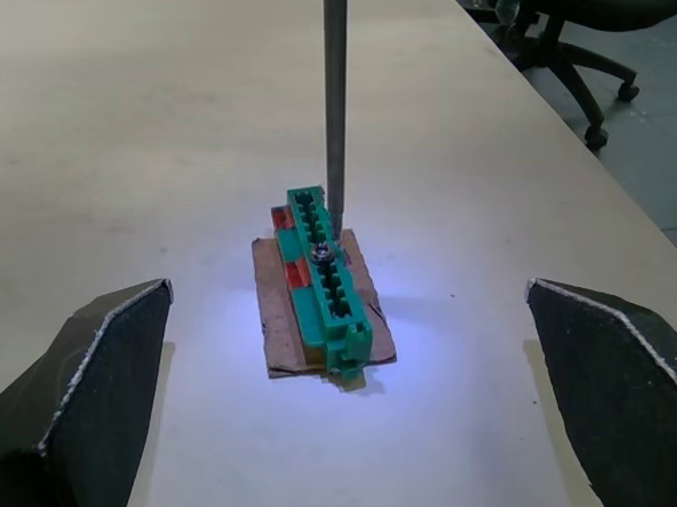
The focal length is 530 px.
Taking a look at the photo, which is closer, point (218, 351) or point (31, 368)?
point (31, 368)

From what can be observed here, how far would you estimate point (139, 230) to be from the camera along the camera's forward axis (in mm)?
143

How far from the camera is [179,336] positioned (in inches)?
4.66

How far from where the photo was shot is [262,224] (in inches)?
5.77

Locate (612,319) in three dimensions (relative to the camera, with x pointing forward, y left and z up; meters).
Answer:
(0.078, -0.040, -0.010)

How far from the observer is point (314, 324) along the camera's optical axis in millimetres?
112

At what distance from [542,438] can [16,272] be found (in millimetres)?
130

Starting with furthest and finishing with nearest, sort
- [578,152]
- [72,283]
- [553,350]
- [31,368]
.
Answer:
1. [578,152]
2. [72,283]
3. [553,350]
4. [31,368]

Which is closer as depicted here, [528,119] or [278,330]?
[278,330]

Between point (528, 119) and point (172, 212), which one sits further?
point (528, 119)

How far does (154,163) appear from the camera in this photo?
0.164 m

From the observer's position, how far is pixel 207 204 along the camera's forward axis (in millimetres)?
151

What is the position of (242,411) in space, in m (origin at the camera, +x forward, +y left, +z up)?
(0.107, 0.020, -0.033)

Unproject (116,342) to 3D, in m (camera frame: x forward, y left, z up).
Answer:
(0.073, 0.032, -0.013)

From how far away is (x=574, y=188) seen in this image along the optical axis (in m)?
0.167

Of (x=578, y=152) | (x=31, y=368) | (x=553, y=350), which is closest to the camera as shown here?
(x=31, y=368)

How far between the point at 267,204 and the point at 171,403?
0.217 feet

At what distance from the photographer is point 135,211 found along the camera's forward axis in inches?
5.82

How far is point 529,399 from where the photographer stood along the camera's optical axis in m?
0.112

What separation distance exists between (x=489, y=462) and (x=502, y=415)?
1.1 centimetres

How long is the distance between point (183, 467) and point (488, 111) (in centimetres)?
16.2

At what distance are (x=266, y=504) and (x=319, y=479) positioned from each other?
0.036ft
